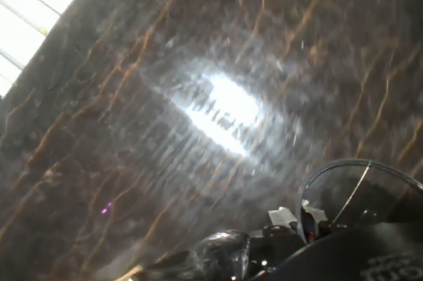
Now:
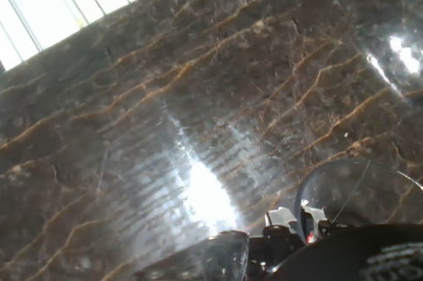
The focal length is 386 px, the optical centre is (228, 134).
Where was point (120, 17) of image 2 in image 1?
[74, 12]
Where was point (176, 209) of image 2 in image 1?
[185, 160]
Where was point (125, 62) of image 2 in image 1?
[95, 52]
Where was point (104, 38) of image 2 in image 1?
[69, 38]
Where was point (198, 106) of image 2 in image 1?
[170, 67]
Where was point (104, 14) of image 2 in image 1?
[60, 14]
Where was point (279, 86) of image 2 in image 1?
[234, 21]
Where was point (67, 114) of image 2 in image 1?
[68, 115]
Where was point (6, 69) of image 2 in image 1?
[2, 95]
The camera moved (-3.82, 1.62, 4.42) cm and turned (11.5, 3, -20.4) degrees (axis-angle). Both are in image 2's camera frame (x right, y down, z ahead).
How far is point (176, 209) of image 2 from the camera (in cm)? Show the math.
Match in image 1: (185, 160)
Lens distortion: small
With the camera's turn undone = (185, 160) rotated by (-11.5, -3, 20.4) degrees = (143, 218)
Shift in x = 143 - 176 = -33 px
Pixels from centre = 143 - 228 = -85 px
Depth = (focal length · move right - pixels from centre · move ahead) / shift = (386 · (-3.82) - (-85) · 4.42) / (-33) = (-1474.52 - (-375.7)) / (-33) = -1098.82 / (-33) = 33.3 cm
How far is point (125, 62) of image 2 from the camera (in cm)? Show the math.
Match in image 1: (95, 52)
Lens distortion: small
With the camera's turn undone = (95, 52) rotated by (-11.5, -3, 20.4) degrees = (100, 85)
Shift in x = 100 - 125 = -25 px
Pixels from centre = 100 - 228 = -128 px
Depth = (focal length · move right - pixels from centre · move ahead) / shift = (386 · (-3.82) - (-128) · 4.42) / (-25) = (-1474.52 - (-565.76)) / (-25) = -908.76 / (-25) = 36.4 cm
